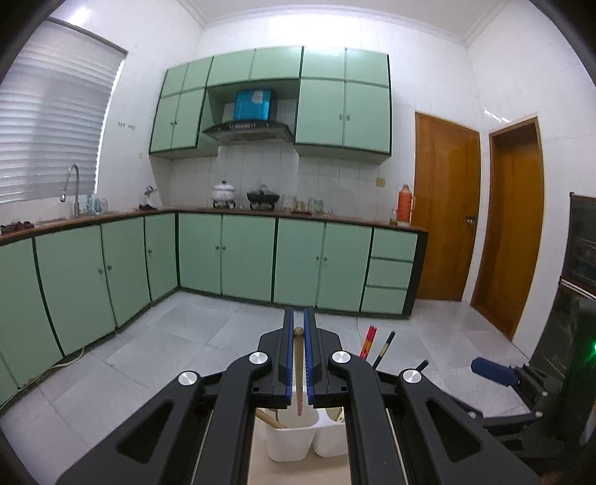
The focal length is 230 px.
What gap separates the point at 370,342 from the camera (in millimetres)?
309

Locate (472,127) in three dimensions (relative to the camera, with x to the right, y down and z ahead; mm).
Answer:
(1988, -1437, 1732)

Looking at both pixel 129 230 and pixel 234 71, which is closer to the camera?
pixel 129 230

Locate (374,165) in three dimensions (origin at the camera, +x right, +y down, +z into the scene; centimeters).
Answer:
(74.1, -85.4, 202.2)

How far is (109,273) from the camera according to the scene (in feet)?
3.482

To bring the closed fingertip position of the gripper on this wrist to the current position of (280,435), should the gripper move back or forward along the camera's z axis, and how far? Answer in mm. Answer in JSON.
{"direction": "forward", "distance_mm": 89}

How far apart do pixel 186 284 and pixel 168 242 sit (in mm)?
435

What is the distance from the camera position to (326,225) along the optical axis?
1.679 m

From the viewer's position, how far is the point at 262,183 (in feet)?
7.208

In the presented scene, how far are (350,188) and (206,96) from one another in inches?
66.53

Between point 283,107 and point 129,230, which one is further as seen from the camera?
point 283,107

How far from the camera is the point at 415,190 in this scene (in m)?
2.009

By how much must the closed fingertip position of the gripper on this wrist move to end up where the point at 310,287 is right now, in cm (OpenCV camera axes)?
(10.2, 23.5, 167.2)

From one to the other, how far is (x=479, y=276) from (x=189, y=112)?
3460mm

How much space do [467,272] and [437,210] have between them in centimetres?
83.5

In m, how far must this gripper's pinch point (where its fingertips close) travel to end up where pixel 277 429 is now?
0.196

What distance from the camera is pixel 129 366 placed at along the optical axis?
2.934 feet

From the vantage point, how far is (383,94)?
1.459 m

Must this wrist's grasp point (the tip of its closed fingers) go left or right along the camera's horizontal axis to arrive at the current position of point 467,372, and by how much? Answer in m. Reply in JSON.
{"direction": "right", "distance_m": 1.098}

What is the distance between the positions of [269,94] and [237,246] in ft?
4.672

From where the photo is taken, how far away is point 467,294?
210.3cm

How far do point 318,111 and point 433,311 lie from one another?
2.113 m

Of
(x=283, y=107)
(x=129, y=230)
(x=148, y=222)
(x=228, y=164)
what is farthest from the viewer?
(x=228, y=164)

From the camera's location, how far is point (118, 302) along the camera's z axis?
3.749 ft

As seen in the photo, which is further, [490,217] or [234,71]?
[490,217]

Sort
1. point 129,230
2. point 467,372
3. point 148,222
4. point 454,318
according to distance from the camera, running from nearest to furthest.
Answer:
point 467,372, point 129,230, point 148,222, point 454,318

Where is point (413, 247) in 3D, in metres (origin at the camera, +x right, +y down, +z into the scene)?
(0.897, -0.046, 1.620)
